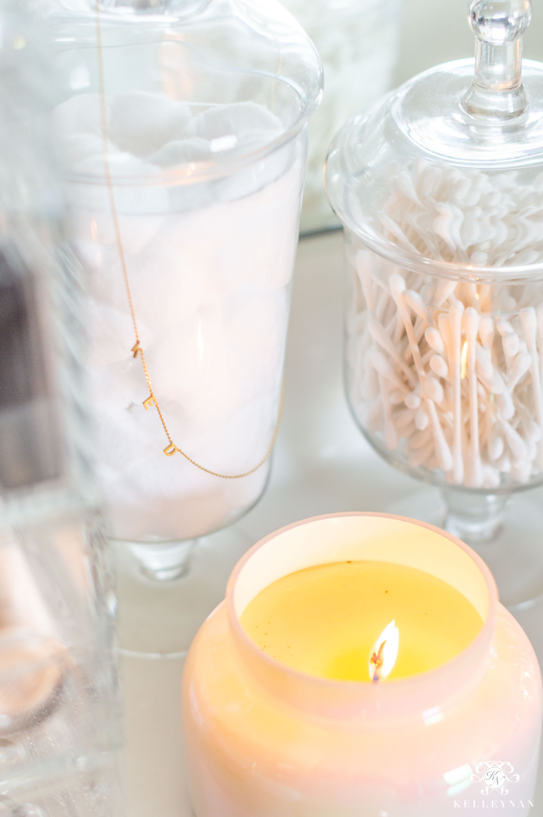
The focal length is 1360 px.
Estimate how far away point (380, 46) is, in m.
0.652
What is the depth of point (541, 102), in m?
0.517
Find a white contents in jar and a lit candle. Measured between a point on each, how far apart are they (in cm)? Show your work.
White contents in jar: at (184, 302), depth ~ 46.4 cm
Lit candle: at (355, 621), depth ~ 47.8 cm
Offset in the image plane ~ 12.6 cm
Depth offset = 47.8 - 46.4 = 1.4 cm
Distance = sqrt(offset in the image plane**2 + depth offset**2) = sqrt(12.6**2 + 1.4**2) = 12.7 cm
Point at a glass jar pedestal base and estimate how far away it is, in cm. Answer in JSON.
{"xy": [171, 590], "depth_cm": 61.0}
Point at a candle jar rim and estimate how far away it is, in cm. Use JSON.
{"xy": [367, 690], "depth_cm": 40.4}
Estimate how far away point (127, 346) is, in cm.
46.9
